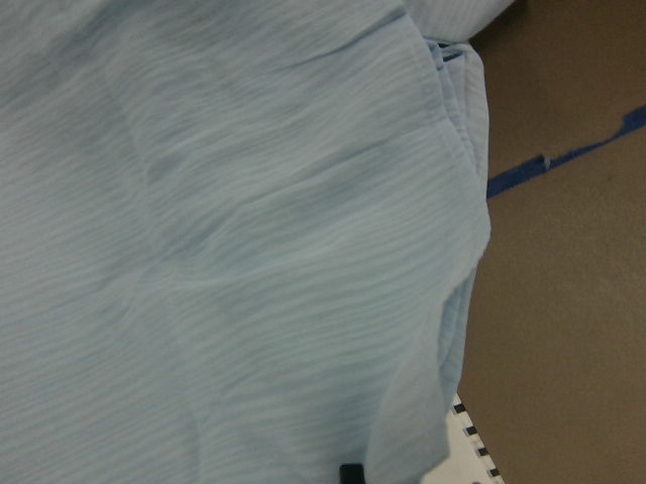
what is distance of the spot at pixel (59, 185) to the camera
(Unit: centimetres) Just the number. 25.5
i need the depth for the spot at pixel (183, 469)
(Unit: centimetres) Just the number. 21.6
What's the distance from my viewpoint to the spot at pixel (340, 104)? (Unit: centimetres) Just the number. 22.5
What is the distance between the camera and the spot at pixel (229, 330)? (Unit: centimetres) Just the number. 21.5
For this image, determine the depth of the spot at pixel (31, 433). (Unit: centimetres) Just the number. 23.2
